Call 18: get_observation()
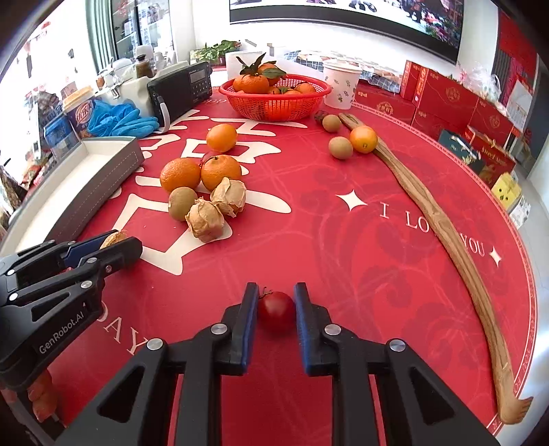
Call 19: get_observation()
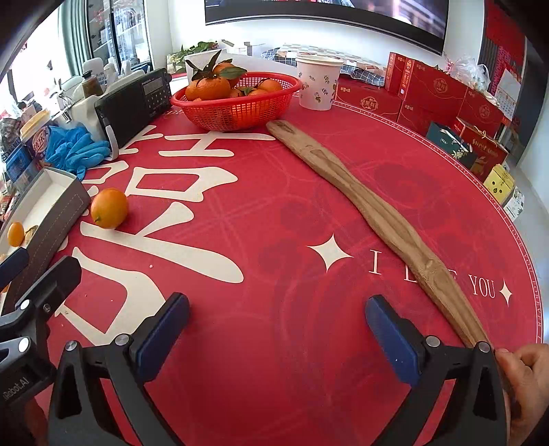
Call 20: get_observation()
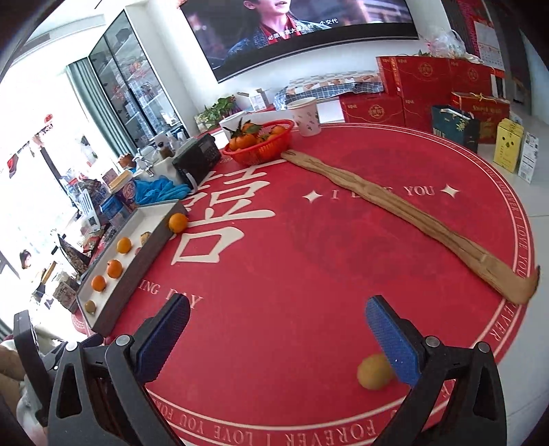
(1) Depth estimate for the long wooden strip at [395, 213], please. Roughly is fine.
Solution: 0.21 m
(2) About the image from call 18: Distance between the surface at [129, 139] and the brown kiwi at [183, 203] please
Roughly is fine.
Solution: 0.15 m
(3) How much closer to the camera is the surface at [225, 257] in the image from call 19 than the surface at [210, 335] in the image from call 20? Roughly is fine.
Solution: 0.06 m
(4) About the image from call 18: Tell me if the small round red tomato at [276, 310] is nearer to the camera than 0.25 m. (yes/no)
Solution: Yes
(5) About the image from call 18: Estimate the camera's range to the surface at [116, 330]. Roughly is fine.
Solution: 0.11 m
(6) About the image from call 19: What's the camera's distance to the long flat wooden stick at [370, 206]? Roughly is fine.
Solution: 0.15 m
